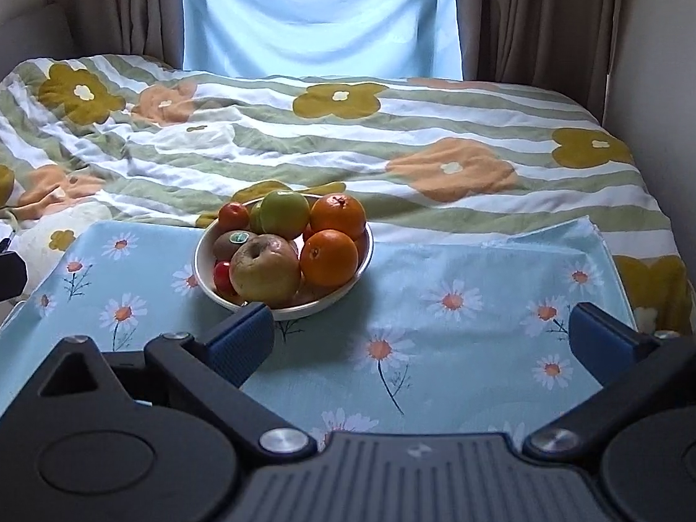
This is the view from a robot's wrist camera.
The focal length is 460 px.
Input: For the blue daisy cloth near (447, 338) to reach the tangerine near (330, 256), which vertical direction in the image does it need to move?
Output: Up.
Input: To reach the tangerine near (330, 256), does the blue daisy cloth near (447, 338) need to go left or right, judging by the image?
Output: Left.
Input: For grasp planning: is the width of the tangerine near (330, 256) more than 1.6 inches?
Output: Yep.
